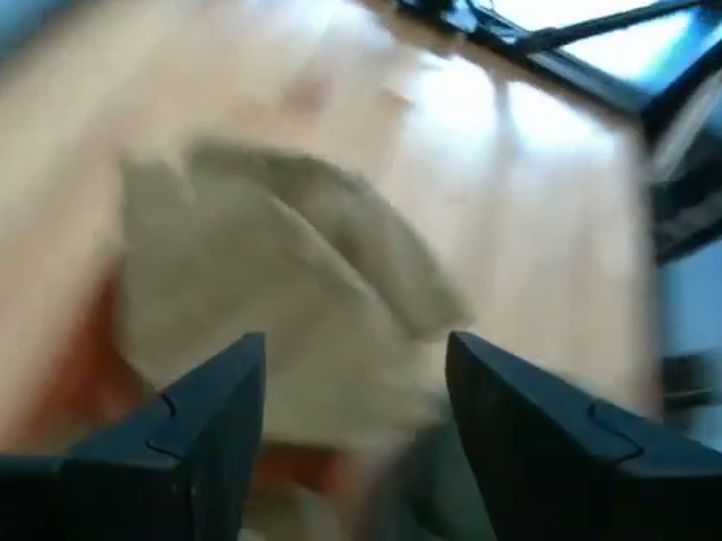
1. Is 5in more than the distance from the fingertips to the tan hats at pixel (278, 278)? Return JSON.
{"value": false}
